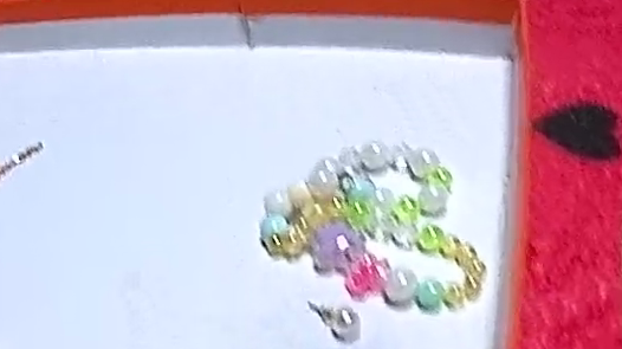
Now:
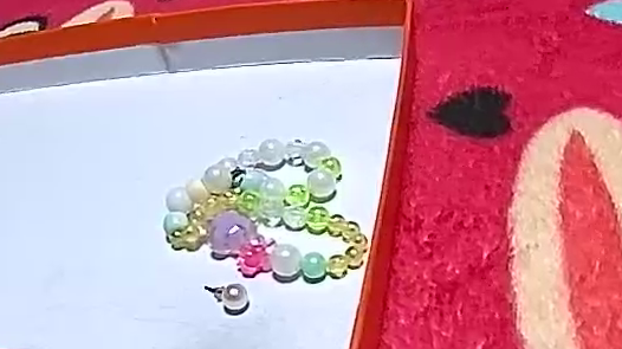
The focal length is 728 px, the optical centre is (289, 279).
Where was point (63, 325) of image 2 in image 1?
[146, 335]
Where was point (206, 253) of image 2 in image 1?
[308, 265]
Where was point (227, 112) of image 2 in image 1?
[319, 101]
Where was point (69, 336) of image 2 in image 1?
out of view
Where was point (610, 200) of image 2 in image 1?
out of view
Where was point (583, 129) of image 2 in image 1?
out of view
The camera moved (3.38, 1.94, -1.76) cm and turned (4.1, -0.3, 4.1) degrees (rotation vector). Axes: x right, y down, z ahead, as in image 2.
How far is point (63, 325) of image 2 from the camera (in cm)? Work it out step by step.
Match in image 1: (146, 335)
Lens distortion: too large to triangulate
Depth by eye ≈ 22.6 cm
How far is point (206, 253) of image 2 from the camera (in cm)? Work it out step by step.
Match in image 1: (308, 265)
Lens distortion: small
Without the rotation = (308, 265) rotated by (-4.1, 0.3, -4.1) degrees = (313, 316)
Disparity in x = 313 - 206 = 107 px
Pixels from centre = 313 - 289 = 24 px
Depth = (focal length · move right - pixels from centre · move ahead) / disparity = (728 · 3.38 - 24 · (-1.76)) / 107 = (2460.64 - (-42.24)) / 107 = 2502.88 / 107 = 23.4 cm
